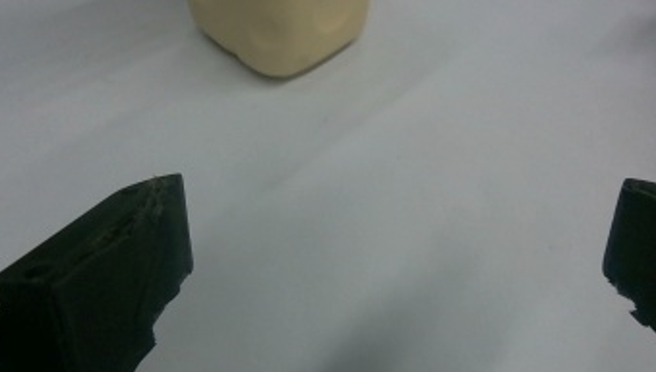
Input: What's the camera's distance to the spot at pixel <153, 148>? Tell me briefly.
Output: 8 inches, roughly.
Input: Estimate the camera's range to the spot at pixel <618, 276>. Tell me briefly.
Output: Roughly 3 inches.
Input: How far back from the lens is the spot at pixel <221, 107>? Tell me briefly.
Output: Depth: 9 inches.
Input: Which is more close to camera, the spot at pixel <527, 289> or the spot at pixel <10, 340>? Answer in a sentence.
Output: The spot at pixel <10, 340> is closer.
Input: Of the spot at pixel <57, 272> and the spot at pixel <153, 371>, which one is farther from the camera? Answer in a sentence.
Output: The spot at pixel <153, 371> sits farther back.
